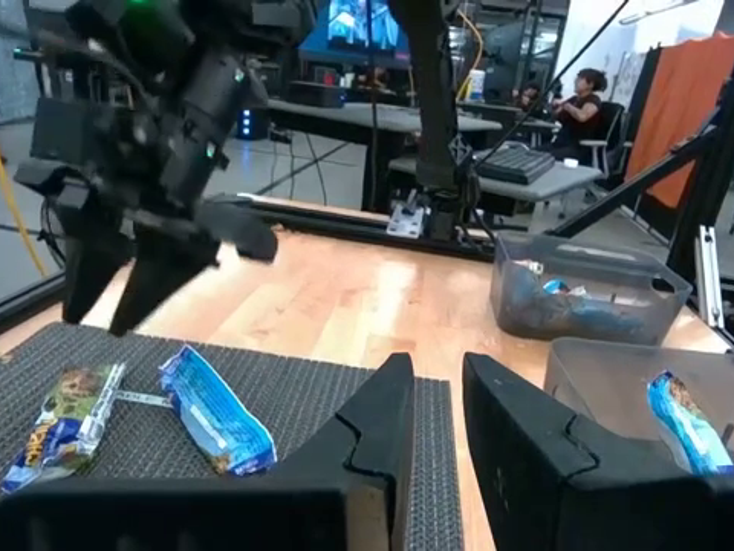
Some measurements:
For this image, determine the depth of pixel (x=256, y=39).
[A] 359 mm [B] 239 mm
[A]
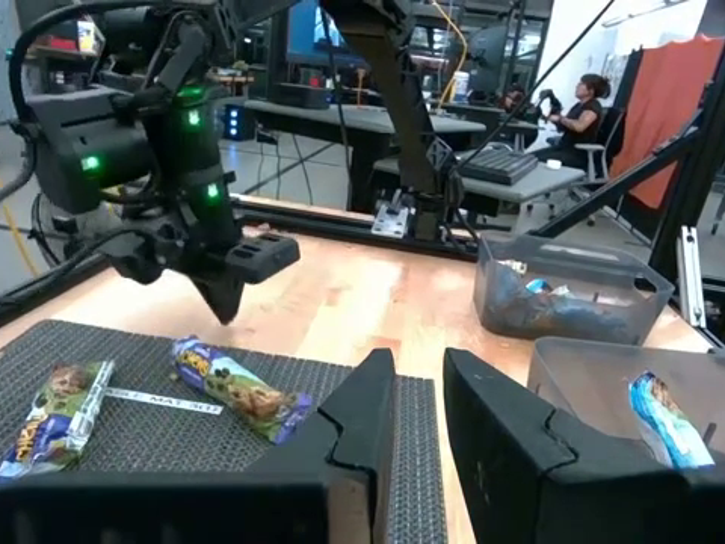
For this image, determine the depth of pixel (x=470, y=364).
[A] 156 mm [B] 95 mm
[B]
